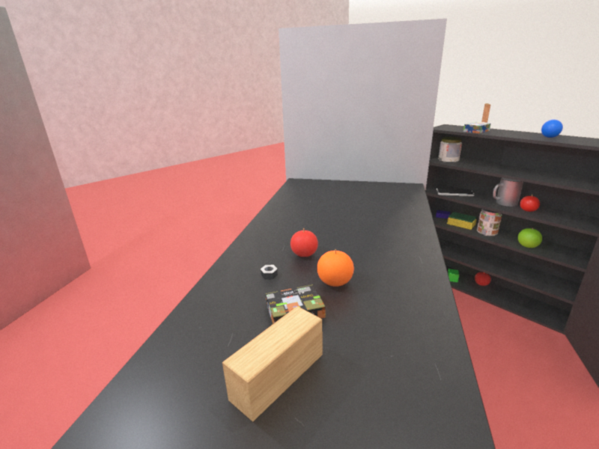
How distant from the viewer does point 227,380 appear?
0.465 meters

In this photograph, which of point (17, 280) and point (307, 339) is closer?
point (307, 339)

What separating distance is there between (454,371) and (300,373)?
0.231 meters

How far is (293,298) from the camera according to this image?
0.653 m

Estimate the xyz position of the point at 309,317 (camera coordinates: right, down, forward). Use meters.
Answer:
(0.015, 0.142, 0.529)

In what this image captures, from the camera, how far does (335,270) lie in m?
0.691

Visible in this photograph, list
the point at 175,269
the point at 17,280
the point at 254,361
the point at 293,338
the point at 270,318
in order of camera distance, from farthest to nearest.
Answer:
the point at 175,269
the point at 17,280
the point at 270,318
the point at 293,338
the point at 254,361

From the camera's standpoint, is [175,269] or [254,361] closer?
[254,361]

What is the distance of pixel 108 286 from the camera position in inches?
72.37

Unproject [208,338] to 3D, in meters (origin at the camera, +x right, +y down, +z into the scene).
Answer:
(-0.157, 0.197, 0.600)

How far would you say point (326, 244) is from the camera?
0.901 meters

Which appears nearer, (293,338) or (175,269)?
(293,338)

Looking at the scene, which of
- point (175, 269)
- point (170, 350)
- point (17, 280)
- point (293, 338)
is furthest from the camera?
point (175, 269)

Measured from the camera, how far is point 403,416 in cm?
45.7

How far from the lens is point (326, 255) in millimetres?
714

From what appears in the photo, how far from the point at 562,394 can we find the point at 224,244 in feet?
5.880

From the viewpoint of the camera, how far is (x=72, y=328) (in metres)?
1.545

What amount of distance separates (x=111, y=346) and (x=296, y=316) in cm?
124.3

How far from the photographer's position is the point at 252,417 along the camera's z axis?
0.453 metres

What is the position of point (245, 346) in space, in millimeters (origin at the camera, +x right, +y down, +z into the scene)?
(-74, 168, 479)

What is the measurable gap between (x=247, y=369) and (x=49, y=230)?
1.765 metres

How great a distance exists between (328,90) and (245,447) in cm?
114.8

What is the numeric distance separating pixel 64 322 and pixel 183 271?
0.587 metres
